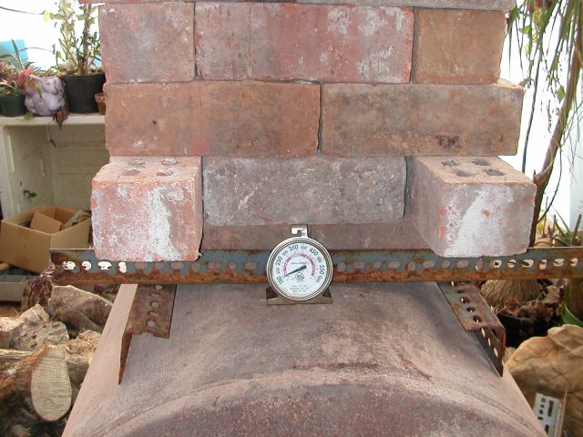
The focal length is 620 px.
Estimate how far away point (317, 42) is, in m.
0.61
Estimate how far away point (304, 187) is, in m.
0.64
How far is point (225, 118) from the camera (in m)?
0.61
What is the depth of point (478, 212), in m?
0.62
